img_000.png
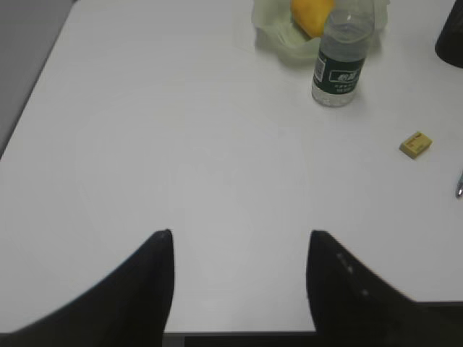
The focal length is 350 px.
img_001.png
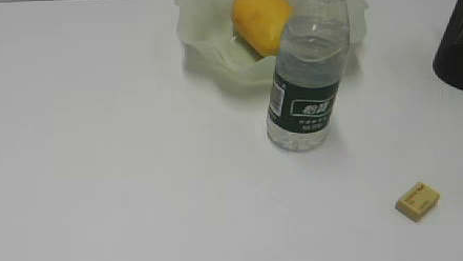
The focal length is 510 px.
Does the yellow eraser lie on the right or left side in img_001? Right
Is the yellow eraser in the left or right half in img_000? Right
